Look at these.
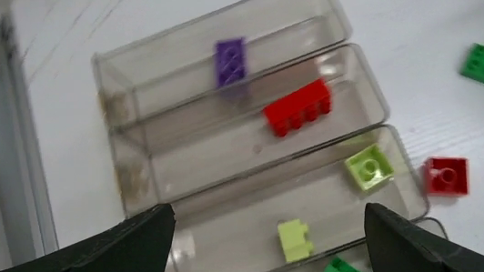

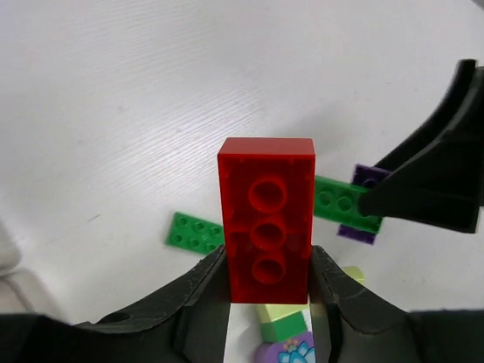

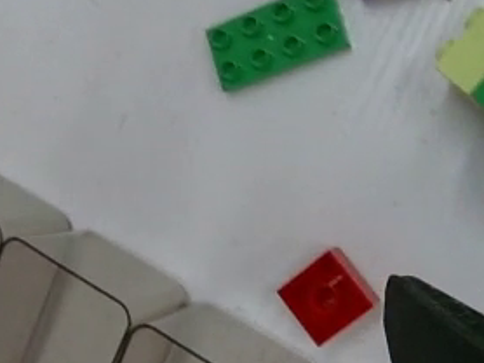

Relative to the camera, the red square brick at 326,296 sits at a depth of 30.3 centimetres.
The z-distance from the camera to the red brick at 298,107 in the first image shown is 32.0 centimetres.
